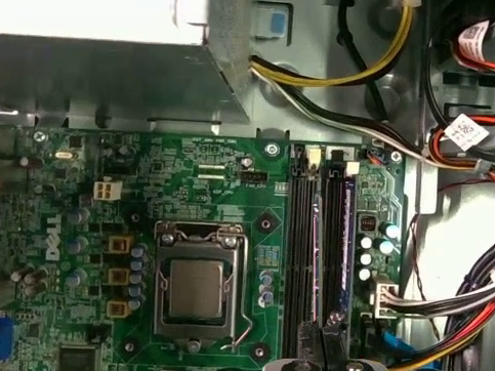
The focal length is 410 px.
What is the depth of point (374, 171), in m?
0.239
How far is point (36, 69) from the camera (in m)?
0.125
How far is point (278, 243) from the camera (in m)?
0.238
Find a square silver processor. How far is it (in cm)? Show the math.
Location: (196, 279)
Endpoints: (195, 316), (197, 260)
Apparent size = √((197 - 195)² + (316 - 260)²) = 56 px
True size ≈ 3.2 cm
Distance from the camera = focal length · true size / apparent size = 410 · 3.2 / 56 = 23.4 cm
